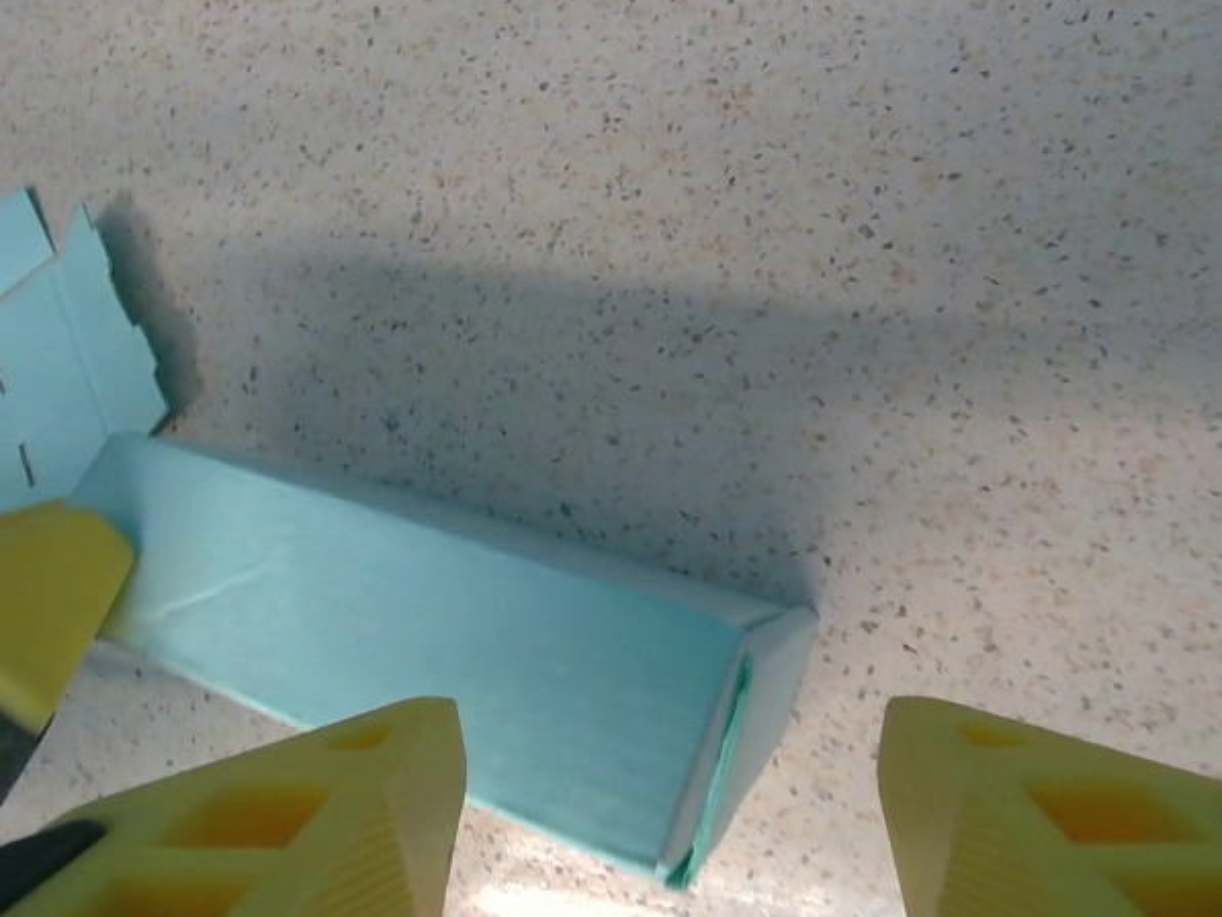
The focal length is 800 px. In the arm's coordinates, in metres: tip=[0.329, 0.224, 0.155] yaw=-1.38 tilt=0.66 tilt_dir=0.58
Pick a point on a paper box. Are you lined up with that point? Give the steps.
Paper box: pixel (625, 692)
Spot straight below the gripper: (733, 689)
Offset right in the picture ≈ -0.017 m
Offset up in the picture ≈ 0.000 m
Picture right, in the arm's axes = (cos(yaw), sin(yaw)) = (cos(-1.38), sin(-1.38)) = (0.190, -0.982)
Picture up, in the arm's axes = (-sin(yaw), cos(yaw)) = (0.982, 0.190)
Move = offset right × picture right + offset up × picture up = -0.017 × (0.190, -0.982) + 0.000 × (0.982, 0.190) = (-0.003, 0.017) m
Goal = tip + move = (0.329, 0.224) + (-0.003, 0.017) = (0.326, 0.241) m
Length of the move = √((-0.003)² + 0.017²) = 0.017 m
Lined up (within 0.02 m)? 0.017 < 0.02, so yes
